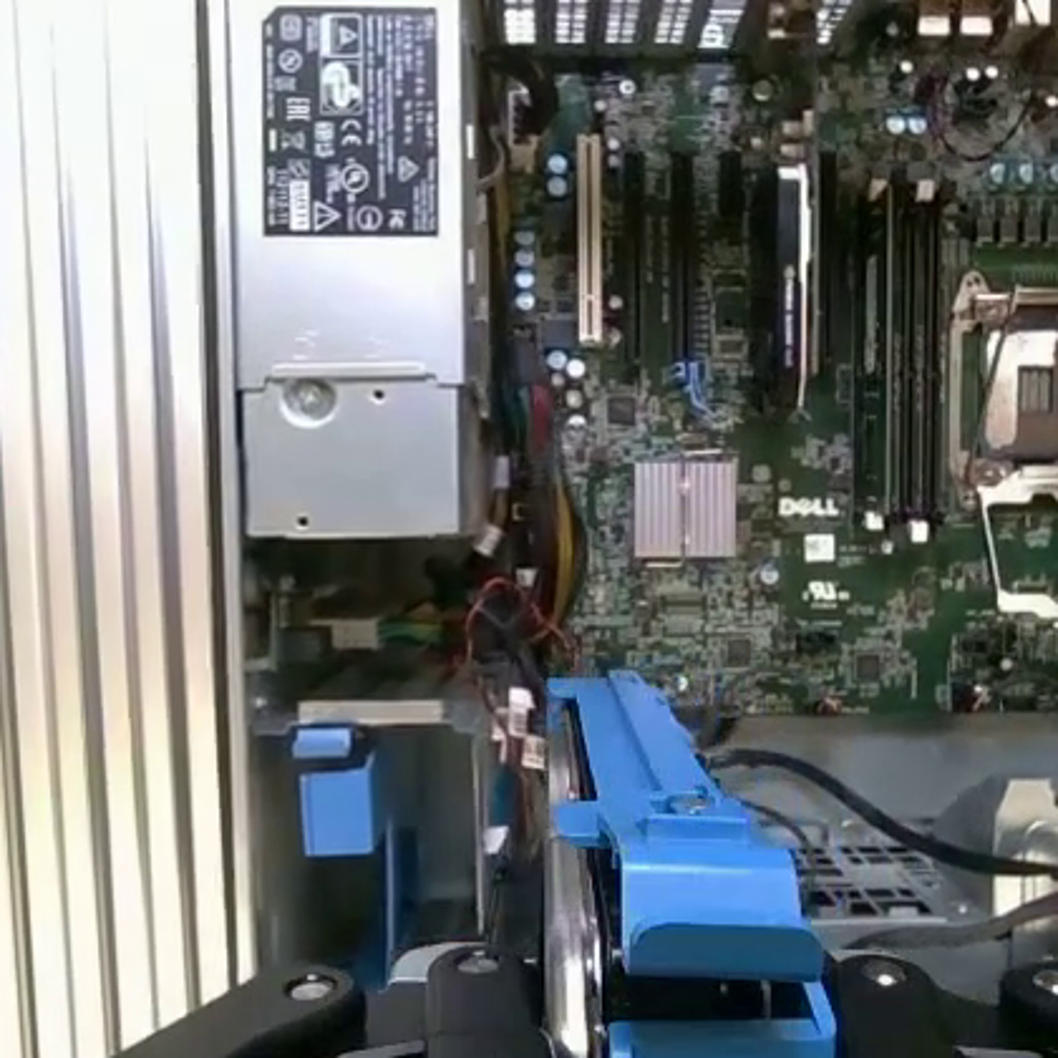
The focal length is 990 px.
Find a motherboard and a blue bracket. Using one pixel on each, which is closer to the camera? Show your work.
Motherboard: at (877, 323), depth ≈ 42.7 cm
Blue bracket: at (709, 890), depth ≈ 9.3 cm
Compare the depths: 9.3 < 42.7
Answer: blue bracket
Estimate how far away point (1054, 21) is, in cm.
39.6
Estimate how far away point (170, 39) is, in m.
0.440
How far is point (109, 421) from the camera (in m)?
0.457
